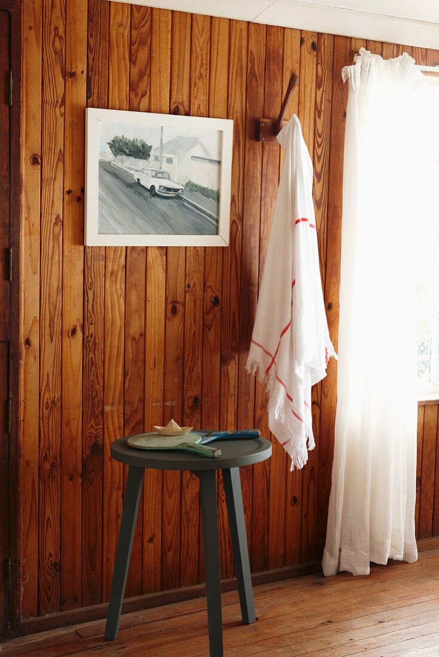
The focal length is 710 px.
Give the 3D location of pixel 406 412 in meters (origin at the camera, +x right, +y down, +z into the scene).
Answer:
(0.77, 0.34, 2.92)

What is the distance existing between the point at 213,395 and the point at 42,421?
64 centimetres

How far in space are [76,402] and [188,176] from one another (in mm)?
895

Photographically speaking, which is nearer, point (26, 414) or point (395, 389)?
point (26, 414)

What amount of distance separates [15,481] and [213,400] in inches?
30.4

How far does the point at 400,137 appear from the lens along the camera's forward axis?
9.25 feet

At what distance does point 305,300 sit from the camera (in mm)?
2525

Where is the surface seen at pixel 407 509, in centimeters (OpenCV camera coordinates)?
(78, 76, 298)

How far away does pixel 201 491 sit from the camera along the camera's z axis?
2.14 meters

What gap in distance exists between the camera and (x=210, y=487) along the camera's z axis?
2.14m

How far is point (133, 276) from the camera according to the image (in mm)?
2523

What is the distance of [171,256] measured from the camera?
2.58 m

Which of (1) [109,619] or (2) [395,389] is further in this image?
(2) [395,389]

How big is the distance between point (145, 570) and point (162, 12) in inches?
78.8

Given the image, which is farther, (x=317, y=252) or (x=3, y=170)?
(x=317, y=252)

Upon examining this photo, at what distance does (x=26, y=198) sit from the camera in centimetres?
233

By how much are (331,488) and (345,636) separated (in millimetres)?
638

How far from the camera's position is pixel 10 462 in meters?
2.36

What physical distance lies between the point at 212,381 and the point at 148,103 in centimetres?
103

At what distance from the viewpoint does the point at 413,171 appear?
288 cm

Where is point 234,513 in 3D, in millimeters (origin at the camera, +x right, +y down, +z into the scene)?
(49, 616, 2371)
